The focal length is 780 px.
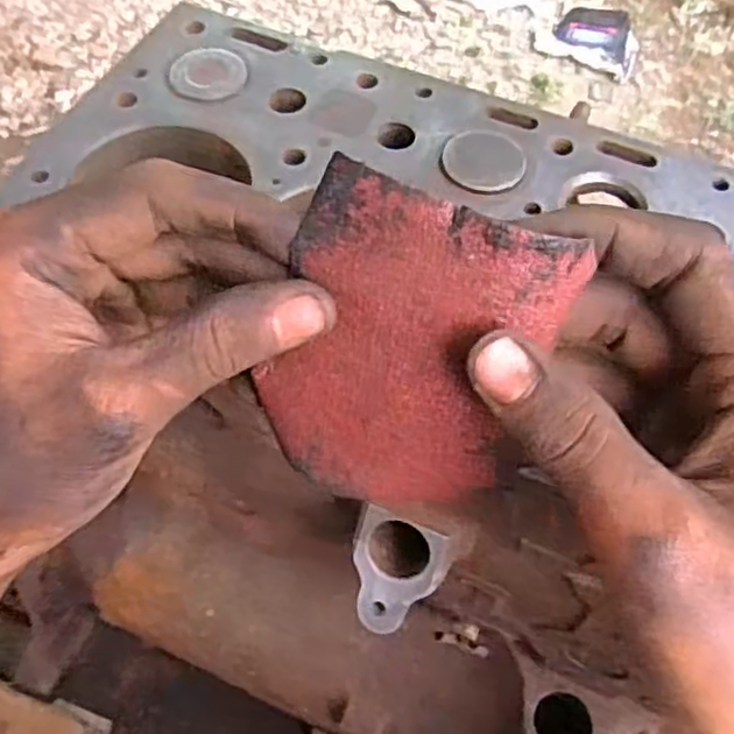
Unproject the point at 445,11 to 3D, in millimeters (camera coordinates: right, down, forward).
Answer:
(215, -968, 2123)

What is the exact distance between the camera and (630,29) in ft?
6.785

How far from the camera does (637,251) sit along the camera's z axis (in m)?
0.194

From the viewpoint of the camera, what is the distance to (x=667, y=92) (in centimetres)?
194.7

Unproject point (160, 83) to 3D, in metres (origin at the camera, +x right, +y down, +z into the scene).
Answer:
(-0.097, -0.133, 0.370)

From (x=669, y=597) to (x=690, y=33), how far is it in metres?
2.233

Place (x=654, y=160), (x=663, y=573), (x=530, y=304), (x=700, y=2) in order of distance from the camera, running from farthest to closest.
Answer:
(x=700, y=2) → (x=654, y=160) → (x=530, y=304) → (x=663, y=573)

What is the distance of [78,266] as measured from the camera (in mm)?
204

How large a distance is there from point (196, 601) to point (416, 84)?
1.150 ft

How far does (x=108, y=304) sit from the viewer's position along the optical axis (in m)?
0.235

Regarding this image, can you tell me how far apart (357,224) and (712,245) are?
0.088m

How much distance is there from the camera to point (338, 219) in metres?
0.199

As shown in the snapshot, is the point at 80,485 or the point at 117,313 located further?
the point at 117,313

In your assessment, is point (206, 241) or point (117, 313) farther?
point (117, 313)

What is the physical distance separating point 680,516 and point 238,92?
0.288m

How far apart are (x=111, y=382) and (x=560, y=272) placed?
0.115m

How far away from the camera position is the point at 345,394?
8.81 inches

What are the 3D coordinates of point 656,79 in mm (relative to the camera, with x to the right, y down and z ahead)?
(737, -731, 1970)

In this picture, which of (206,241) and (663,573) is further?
(206,241)

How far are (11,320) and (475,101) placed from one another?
246 mm

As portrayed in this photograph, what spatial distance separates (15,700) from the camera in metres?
0.568

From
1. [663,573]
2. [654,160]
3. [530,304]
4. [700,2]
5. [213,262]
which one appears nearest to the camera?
[663,573]

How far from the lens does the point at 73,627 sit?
0.578 m
